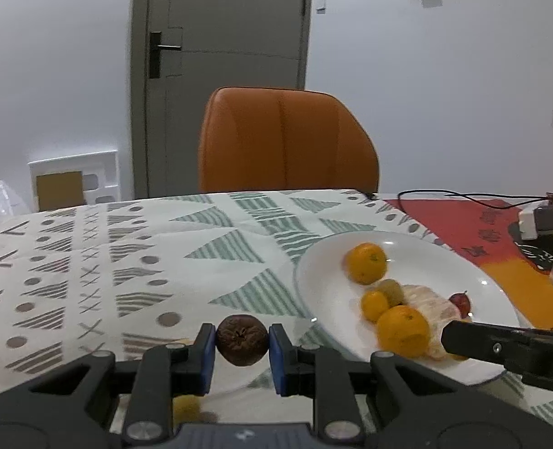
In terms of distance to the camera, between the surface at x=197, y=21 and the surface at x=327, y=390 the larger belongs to the surface at x=197, y=21.
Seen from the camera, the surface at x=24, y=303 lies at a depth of 23 cm.
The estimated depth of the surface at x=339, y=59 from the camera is 138 cm.
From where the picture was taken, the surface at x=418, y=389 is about 8 cm away.
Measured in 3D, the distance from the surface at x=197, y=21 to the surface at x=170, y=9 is 14 cm.
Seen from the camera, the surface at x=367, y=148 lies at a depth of 82 cm.
